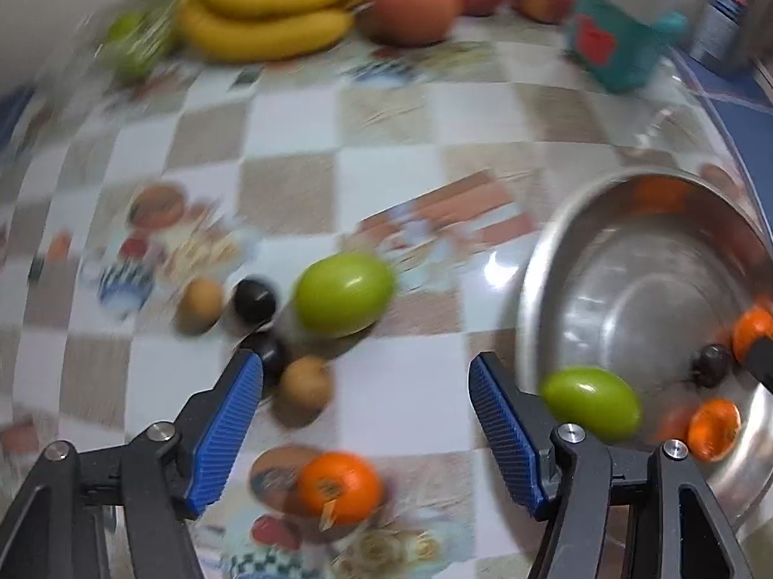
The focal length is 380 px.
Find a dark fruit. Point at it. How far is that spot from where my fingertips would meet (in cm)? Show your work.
Where the fingertips would meet: pixel (361, 353), depth ~ 13.1 cm
Dark fruit: pixel (252, 300), depth ~ 19.3 cm
Ahead = object depth - fingertip depth = 19.3 - 13.1 = 6.2 cm
Right of the fingertips ~ -5.6 cm
Down from the fingertips ~ -1.1 cm
Straight-line distance = sqrt(ahead**2 + right**2 + down**2) = sqrt(6.2**2 + (-5.6)**2 + (-1.1)**2) = 8.4 cm
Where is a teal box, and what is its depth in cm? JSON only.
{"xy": [617, 49], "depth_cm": 22.1}
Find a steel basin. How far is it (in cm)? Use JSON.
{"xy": [641, 272], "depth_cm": 19.4}
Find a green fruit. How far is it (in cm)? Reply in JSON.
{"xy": [593, 398], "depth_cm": 14.0}
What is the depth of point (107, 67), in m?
0.291
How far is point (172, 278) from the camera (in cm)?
22.2
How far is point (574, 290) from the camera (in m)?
0.192
